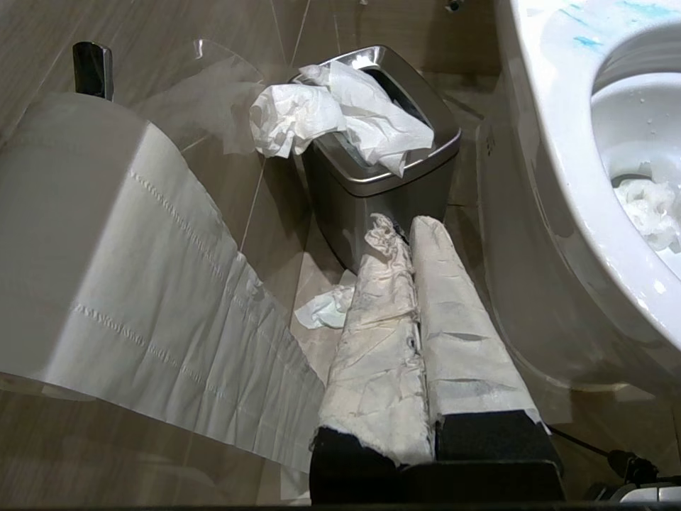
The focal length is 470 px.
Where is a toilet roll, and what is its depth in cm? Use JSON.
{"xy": [89, 293], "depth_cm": 13.8}
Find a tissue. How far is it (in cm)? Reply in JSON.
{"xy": [386, 132], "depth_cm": 54.6}
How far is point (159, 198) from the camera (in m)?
0.166
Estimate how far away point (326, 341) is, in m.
0.729
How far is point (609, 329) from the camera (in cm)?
40.1
